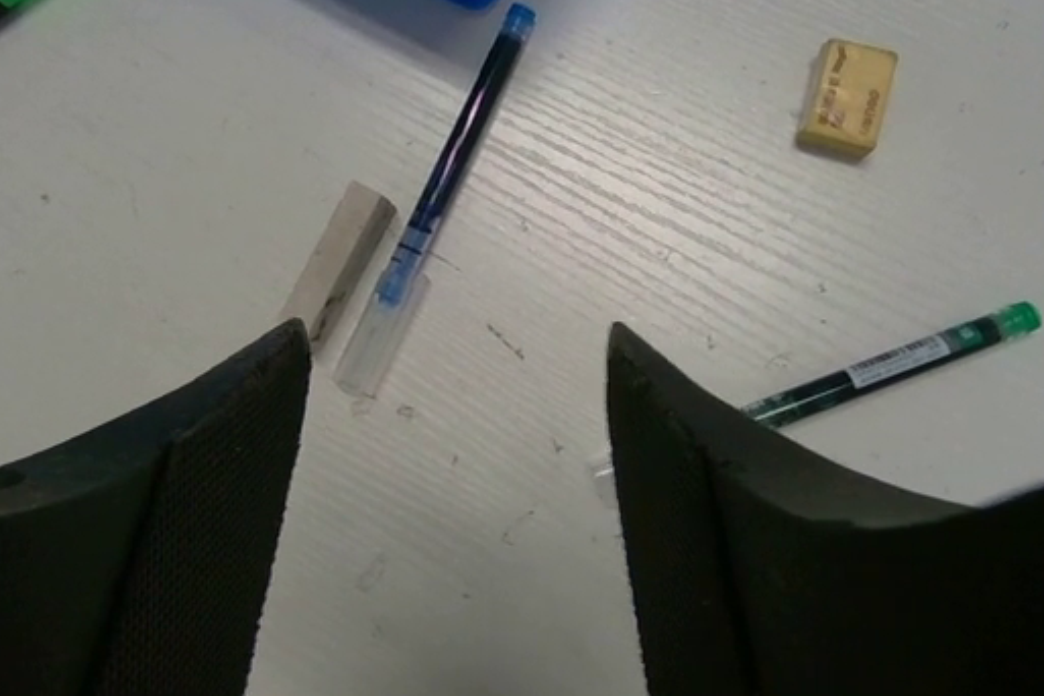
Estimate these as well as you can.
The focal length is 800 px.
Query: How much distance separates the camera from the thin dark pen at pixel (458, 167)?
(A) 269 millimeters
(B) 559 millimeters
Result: (A)
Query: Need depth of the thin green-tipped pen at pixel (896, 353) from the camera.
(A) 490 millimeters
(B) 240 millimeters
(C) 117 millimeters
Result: (B)
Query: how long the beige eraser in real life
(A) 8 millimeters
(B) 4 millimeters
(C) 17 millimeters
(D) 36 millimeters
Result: (D)
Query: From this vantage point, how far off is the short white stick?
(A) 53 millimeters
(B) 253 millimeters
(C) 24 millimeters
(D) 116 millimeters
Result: (B)
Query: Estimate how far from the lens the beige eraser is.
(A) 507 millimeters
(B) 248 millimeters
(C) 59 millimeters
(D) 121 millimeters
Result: (B)
